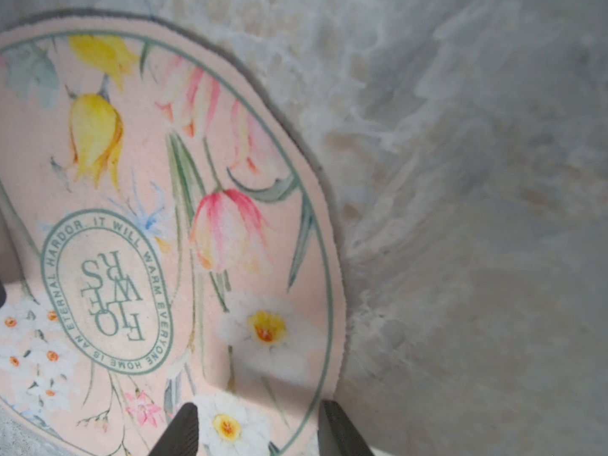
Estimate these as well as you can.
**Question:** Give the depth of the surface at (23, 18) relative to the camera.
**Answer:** 97 millimeters

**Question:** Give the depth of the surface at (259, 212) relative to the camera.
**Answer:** 90 millimeters

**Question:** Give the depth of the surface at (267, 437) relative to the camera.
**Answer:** 104 millimeters

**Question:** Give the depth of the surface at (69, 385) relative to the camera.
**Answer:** 127 millimeters

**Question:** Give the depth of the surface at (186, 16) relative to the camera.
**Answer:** 85 millimeters

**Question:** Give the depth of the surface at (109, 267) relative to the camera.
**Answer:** 108 millimeters

